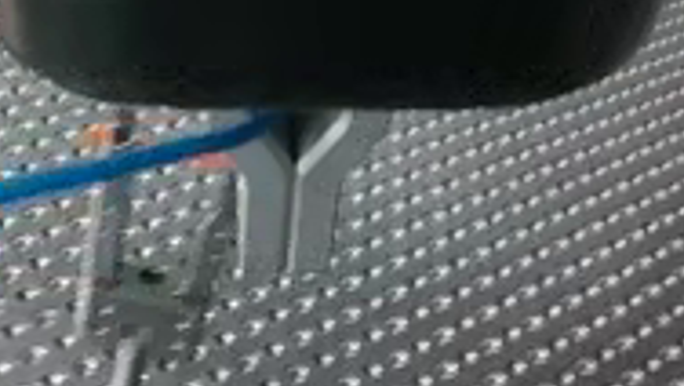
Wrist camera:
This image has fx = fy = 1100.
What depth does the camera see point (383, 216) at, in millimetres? I'd say 525mm.
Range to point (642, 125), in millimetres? 659mm.
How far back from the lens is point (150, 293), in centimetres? 26.3cm.
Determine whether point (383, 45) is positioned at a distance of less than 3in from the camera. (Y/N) N
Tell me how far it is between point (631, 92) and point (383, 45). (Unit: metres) The distance is about 0.615m.
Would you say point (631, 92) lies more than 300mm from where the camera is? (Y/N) Y
